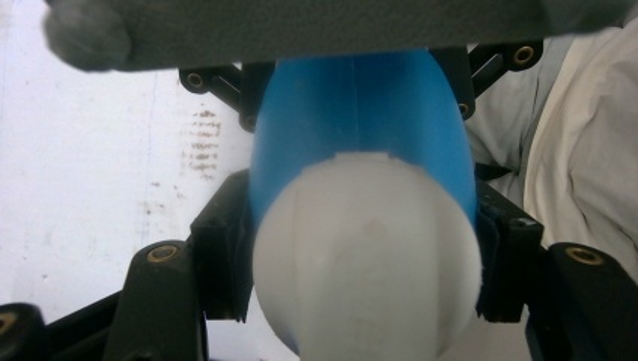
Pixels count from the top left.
- In this photo, does the blue bottle located at (x=361, y=106) lie less than 30 mm from the point the shot was taken from? Answer yes or no.
- No.
- Estimate how far from the lens the surface at (x=298, y=71) is.
- 68 mm.
- Measure the straight-line distance from the blue bottle located at (x=361, y=106) to the surface at (x=15, y=173).
- 468 mm.
- does the camera sit more than 790 mm from the surface at (x=530, y=103)
Answer yes or no.
- No.
- Is the surface at (x=78, y=169) further back in the scene than the surface at (x=510, y=280)? Answer yes or no.
- Yes.
- In this picture, how far from the camera is the surface at (x=498, y=236)?
- 73 mm.
- Please tell me the depth of the surface at (x=148, y=277) as seen from the camera.
- 63 mm.
